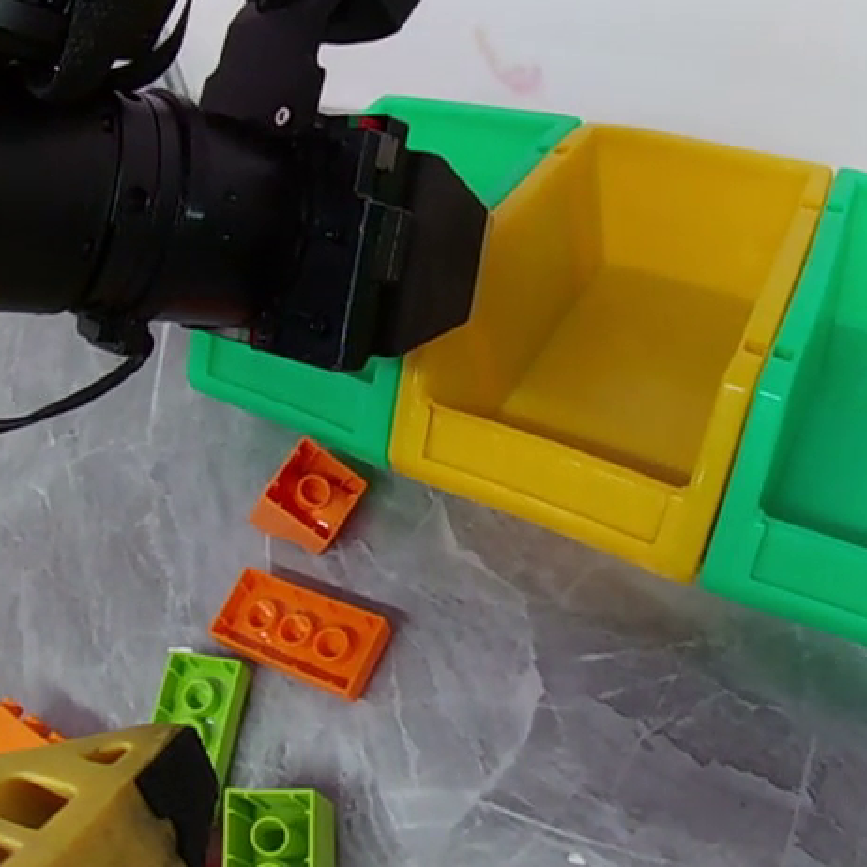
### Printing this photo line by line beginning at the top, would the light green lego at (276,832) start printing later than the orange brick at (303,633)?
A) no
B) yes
B)

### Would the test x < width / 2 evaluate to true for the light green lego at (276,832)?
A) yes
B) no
A)

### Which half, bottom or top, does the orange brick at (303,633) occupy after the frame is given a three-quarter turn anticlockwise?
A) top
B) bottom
A)

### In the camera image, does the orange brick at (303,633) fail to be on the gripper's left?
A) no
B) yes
A)

